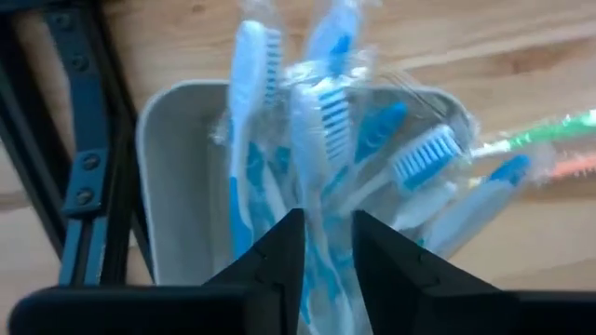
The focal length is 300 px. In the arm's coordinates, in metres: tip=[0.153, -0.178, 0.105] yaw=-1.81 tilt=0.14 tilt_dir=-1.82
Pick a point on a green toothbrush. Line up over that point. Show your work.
Green toothbrush: pixel (575, 126)
Where the gripper would land: (293, 144)
Offset right in the picture ≈ 0.201 m
Offset up in the picture ≈ 0.010 m
Picture right, in the arm's axes = (cos(yaw), sin(yaw)) = (cos(-1.81), sin(-1.81)) = (-0.237, -0.972)
Picture up, in the arm's axes = (-sin(yaw), cos(yaw)) = (0.972, -0.237)
Move = offset right × picture right + offset up × picture up = 0.201 × (-0.237, -0.972) + 0.010 × (0.972, -0.237) = (-0.038, -0.198) m
New position = tip + move = (0.153, -0.178) + (-0.038, -0.198) = (0.115, -0.376) m
Distance to move = √((-0.038)² + (-0.198)²) = 0.202 m
Lined up already (within 0.02 m)? 0.202 ≥ 0.02, so no
